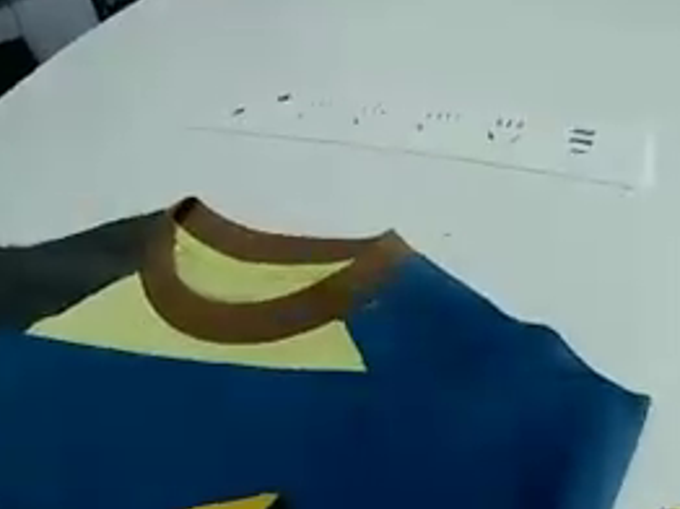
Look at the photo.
<question>Of point (71, 74) and point (484, 37), which lies nearer to the camera?</question>
<answer>point (484, 37)</answer>
<question>camera to point (263, 37) distance pls
Use inches.</question>
<answer>19.0</answer>
<question>Could you tell me how far apart point (608, 22) and point (289, 416) really are in inches?</question>
<answer>15.4</answer>
<question>How far does point (112, 396) lie from the point of view of this shot in inches?</question>
<answer>8.5</answer>
<question>How much distance separates the camera from point (608, 22) in inches?</question>
<answer>15.0</answer>
<question>How far back from the lens is point (289, 416) in inches?</question>
<answer>7.5</answer>
<question>what depth is point (146, 502) at
Use inches.</question>
<answer>7.0</answer>
<question>How far are point (484, 37) and point (112, 396) from each other in inches?</question>
<answer>13.9</answer>
